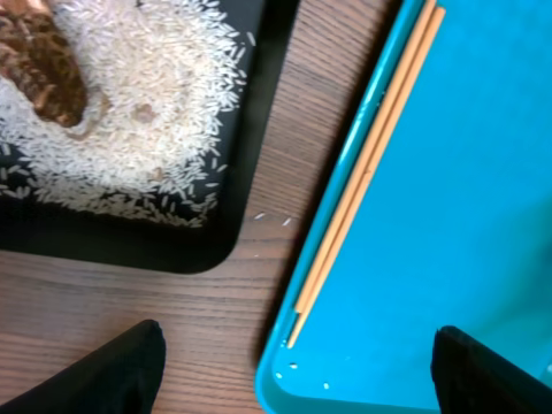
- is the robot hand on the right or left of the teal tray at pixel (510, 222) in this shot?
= left
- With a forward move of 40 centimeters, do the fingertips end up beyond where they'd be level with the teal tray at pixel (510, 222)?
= Yes.
